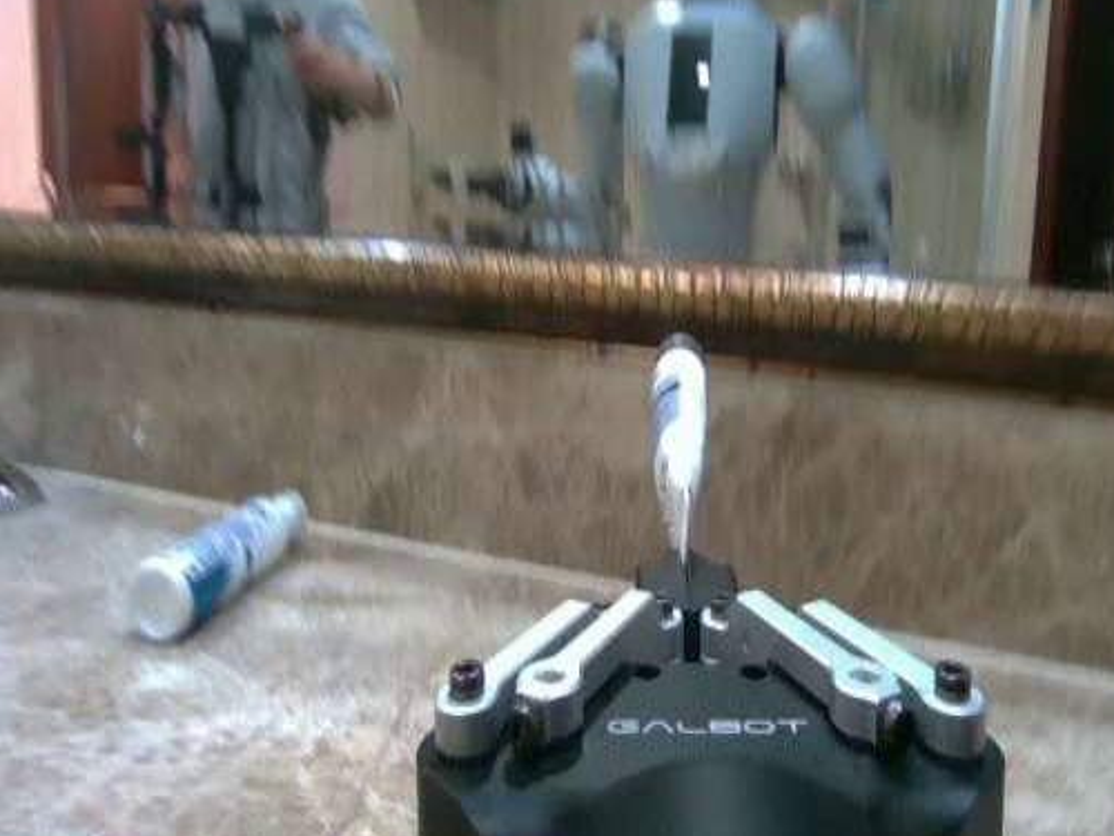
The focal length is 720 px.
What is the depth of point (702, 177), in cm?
123.0
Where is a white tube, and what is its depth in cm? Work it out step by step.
Position in the image: (186, 582)
Edge pixels: (131, 620), (306, 504)
Apparent size = √((306 − 131)² + (620 − 504)²) = 210 px
Actual size ≈ 13.4 cm
Distance from the camera = focal length × actual size / apparent size = 720 × 13.4 / 210 = 45.9 cm
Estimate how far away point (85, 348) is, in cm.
64.6
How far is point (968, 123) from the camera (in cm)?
242.3
